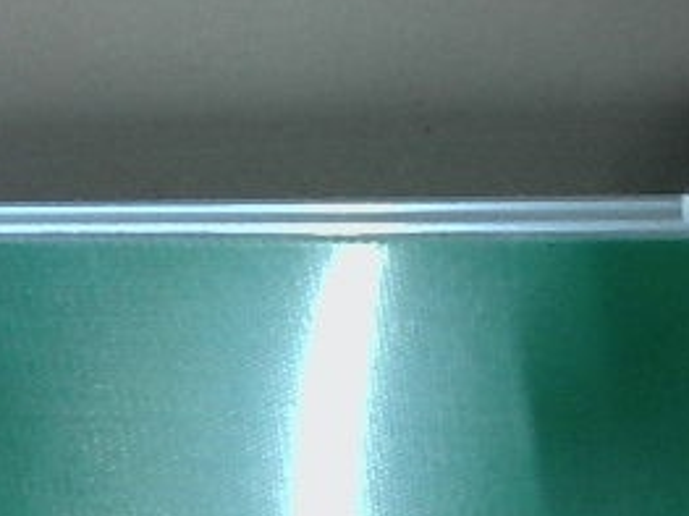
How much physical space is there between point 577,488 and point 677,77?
8.7 cm

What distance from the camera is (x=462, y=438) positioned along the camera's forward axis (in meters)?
0.176

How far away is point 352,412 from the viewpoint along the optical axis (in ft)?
0.596

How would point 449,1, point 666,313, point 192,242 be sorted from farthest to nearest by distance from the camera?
point 449,1 → point 192,242 → point 666,313

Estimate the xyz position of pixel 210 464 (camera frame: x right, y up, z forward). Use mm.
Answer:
(-20, -32, 193)

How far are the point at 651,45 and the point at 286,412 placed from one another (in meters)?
0.096

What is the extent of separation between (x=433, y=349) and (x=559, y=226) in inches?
1.03

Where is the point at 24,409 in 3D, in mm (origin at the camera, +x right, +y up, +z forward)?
(-50, -24, 204)

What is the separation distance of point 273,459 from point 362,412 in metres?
0.017

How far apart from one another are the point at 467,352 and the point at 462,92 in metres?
0.078

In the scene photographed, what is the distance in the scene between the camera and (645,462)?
16.6cm

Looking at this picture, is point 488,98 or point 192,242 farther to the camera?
point 488,98

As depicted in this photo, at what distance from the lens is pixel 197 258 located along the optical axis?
185 millimetres

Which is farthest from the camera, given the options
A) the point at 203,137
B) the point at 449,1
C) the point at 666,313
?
the point at 203,137

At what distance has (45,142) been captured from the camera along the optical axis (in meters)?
0.273

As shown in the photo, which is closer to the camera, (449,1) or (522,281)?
(522,281)

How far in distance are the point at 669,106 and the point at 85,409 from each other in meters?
0.115

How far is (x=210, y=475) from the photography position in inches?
7.63

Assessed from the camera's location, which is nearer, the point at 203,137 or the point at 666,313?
the point at 666,313

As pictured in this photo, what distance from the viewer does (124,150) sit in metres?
0.267

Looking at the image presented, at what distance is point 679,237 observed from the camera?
156 mm

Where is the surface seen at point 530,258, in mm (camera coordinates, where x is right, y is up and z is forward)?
(25, 0, 165)

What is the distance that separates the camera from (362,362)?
179 millimetres
